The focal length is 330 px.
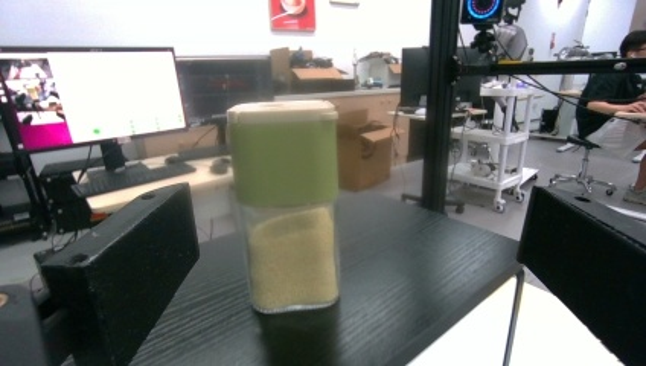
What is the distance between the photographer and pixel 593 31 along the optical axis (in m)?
4.865

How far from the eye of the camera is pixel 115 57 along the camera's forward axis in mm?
1278

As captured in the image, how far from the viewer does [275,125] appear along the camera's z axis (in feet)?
0.559

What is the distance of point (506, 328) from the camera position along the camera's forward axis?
0.476m

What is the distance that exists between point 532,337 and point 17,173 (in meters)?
2.812

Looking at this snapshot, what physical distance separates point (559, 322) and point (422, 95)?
1.777 metres

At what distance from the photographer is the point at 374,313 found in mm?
207

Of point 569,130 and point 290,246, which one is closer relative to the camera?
point 290,246

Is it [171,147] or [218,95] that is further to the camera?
[171,147]

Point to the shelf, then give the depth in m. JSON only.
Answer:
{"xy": [412, 267], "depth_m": 0.253}

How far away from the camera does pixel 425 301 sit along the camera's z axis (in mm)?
215

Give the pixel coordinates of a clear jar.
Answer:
(285, 206)

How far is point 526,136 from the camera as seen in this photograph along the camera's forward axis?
2.399 metres

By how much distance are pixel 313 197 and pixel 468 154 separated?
10.545ft

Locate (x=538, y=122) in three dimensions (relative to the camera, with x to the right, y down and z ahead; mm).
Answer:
(3122, -884, 4770)

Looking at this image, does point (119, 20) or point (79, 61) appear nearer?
point (79, 61)

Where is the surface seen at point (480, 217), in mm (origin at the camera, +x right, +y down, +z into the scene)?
(1109, 237, 2326)

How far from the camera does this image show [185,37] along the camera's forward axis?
8.662 feet

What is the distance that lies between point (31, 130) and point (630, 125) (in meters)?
3.523
